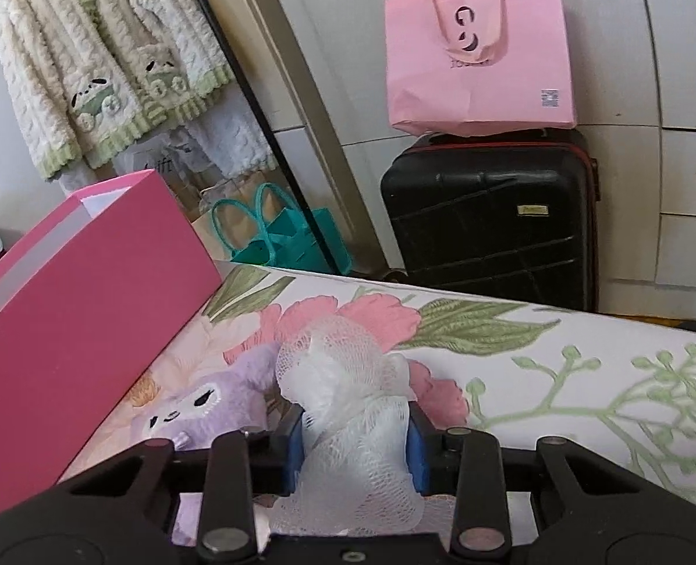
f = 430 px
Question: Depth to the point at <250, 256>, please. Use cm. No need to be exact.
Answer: I'd say 110 centimeters.

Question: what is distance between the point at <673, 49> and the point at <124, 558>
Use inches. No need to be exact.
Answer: Around 33 inches, point to point.

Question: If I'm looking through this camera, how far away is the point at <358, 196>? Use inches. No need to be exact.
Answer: It's roughly 49 inches from the lens.

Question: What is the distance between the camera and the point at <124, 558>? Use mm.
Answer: 45 millimeters or so.

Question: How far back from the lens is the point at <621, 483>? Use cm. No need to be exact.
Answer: It's about 6 centimeters away.

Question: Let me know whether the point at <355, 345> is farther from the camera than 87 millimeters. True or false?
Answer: true

